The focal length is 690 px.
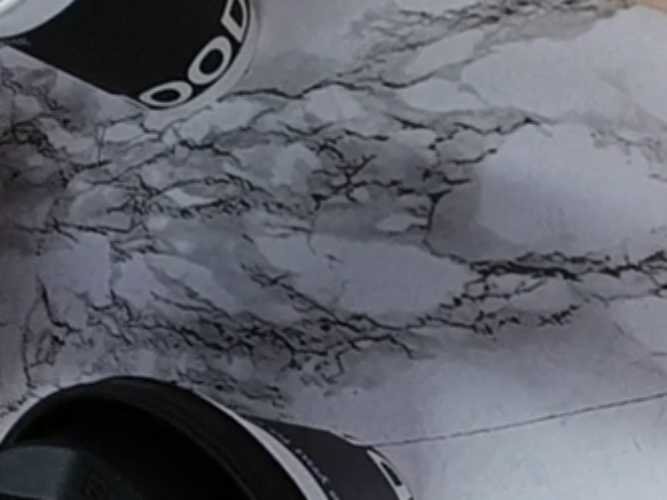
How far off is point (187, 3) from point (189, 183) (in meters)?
0.073

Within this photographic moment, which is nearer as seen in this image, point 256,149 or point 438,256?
point 438,256

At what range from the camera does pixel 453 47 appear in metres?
0.234

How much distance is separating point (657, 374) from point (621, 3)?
0.127 metres

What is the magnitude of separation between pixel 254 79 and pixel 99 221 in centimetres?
8.6

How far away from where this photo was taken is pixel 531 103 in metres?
0.220

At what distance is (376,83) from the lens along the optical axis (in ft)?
0.793

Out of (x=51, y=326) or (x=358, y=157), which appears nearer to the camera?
(x=358, y=157)

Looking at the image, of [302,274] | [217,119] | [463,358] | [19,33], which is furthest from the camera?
[217,119]

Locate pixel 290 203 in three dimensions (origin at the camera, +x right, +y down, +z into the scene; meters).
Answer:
(-0.015, -0.016, 0.244)

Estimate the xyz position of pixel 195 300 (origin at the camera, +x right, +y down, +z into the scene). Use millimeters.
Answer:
(-50, 18, 250)

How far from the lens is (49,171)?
292 millimetres

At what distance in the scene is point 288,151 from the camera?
24.9 centimetres

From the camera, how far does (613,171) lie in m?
0.206

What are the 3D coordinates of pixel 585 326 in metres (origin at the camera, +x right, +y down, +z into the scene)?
(0.076, 0.023, 0.199)

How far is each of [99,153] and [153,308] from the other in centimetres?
7.5

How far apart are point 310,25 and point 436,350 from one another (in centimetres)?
13.2

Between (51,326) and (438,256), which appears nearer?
(438,256)

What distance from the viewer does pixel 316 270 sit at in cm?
23.5

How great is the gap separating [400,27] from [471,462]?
6.03 inches

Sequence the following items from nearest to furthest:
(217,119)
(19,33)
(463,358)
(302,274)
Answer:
(19,33), (463,358), (302,274), (217,119)

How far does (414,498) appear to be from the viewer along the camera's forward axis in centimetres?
20.6

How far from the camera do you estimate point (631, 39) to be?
0.695ft
